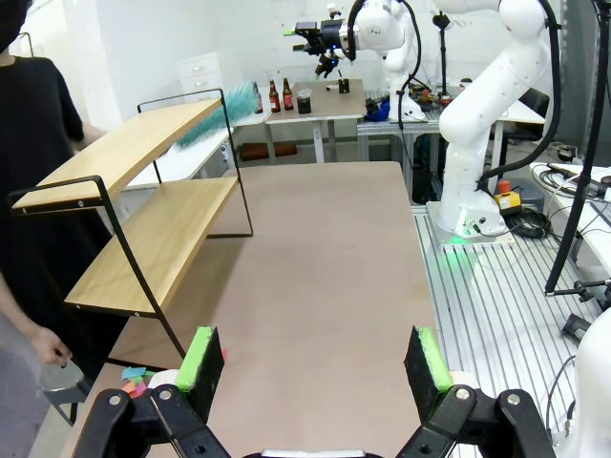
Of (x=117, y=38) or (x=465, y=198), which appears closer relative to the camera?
(x=465, y=198)

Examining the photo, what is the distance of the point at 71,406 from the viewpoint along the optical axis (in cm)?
123.4

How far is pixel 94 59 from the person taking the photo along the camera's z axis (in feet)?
5.113

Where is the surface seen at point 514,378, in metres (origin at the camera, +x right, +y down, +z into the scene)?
(0.412, 0.289, 0.576)

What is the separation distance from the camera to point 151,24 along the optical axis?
1.905 m

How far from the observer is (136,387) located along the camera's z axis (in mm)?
492

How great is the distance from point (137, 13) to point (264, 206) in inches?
74.36

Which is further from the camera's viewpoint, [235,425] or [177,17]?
[177,17]

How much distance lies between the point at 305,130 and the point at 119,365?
10.242 feet

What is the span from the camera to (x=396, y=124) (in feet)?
6.285

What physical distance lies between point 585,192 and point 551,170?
27.57 inches

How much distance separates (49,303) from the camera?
2.025 feet

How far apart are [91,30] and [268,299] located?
192.3cm

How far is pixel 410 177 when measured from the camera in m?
2.196

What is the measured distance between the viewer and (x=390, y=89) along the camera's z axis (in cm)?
193.2

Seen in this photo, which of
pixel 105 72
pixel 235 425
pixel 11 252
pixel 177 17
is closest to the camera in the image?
pixel 235 425

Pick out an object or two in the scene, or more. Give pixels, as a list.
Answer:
- duster (205, 125)

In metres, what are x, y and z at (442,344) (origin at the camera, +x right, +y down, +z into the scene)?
(0.277, 0.229, 0.667)
